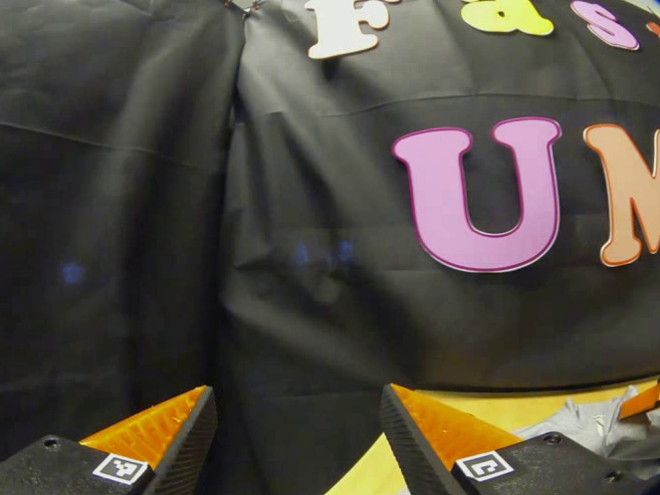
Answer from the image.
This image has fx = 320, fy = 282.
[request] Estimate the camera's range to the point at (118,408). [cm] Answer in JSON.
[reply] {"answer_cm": 32.5}
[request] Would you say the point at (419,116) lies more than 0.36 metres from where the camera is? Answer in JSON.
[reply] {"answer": true}
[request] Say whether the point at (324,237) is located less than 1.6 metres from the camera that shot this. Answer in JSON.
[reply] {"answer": true}
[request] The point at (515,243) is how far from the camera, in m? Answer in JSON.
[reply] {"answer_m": 0.520}
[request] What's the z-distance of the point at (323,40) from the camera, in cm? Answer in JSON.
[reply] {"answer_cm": 65.0}
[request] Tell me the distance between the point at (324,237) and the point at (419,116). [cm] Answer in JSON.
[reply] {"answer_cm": 35.4}
